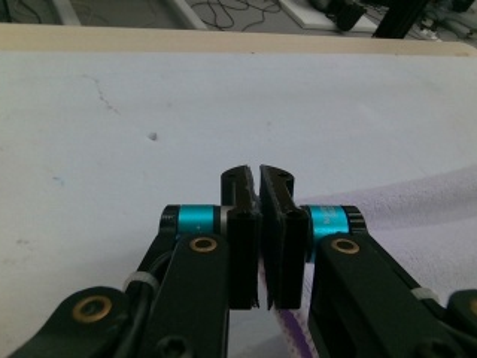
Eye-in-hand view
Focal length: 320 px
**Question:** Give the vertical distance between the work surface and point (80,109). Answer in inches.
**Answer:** 0.0

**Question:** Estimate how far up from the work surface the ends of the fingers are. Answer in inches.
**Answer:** 2.0

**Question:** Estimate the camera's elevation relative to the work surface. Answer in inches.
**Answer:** 5.4

